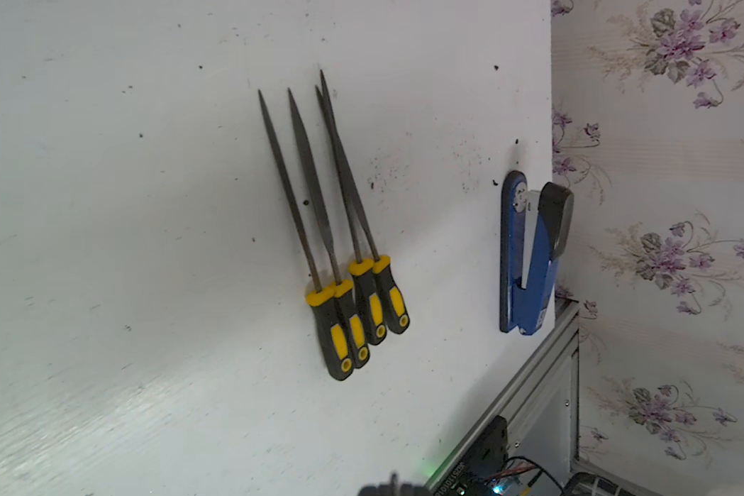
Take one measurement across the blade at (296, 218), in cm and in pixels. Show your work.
True size ≈ 11.3 cm
Edge pixels: (259, 92), (318, 289)
Size in the image = √((318 − 259)² + (289 − 92)²) = 206 px
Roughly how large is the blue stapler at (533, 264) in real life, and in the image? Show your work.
True size ≈ 13.9 cm
Edge pixels: (531, 334), (537, 190)
Size in the image = √((537 − 531)² + (334 − 190)²) = 144 px
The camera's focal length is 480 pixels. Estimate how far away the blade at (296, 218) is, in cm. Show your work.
Distance from the camera = focal length × true size ÷ size in the image = 480 × 11.3 ÷ 206 = 26.3 cm
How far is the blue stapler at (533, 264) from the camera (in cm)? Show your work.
Distance from the camera = focal length × true size ÷ size in the image = 480 × 13.9 ÷ 144 = 46.3 cm
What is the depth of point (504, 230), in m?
0.473
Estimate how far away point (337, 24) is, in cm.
28.6
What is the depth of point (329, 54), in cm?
28.5
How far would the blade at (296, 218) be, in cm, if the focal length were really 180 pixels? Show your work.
Distance from the camera = focal length × true size ÷ size in the image = 180 × 11.3 ÷ 206 = 9.9 cm
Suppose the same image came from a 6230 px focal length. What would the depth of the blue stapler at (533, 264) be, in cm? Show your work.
Distance from the camera = focal length × true size ÷ size in the image = 6230 × 13.9 ÷ 144 = 601.4 cm
